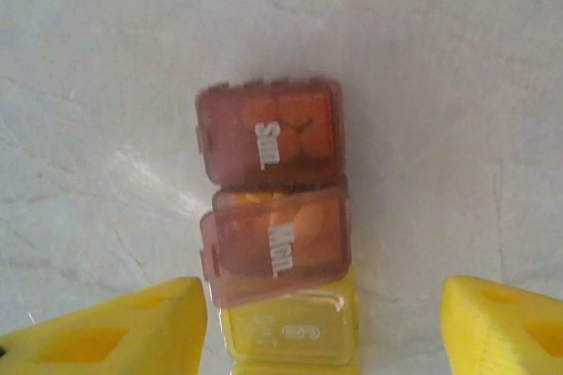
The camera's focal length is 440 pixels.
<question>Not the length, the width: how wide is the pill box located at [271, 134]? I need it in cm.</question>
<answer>2.9 cm.</answer>
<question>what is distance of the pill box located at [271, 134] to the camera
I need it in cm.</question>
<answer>11.8 cm.</answer>
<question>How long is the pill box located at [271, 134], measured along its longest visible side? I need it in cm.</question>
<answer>4.1 cm.</answer>
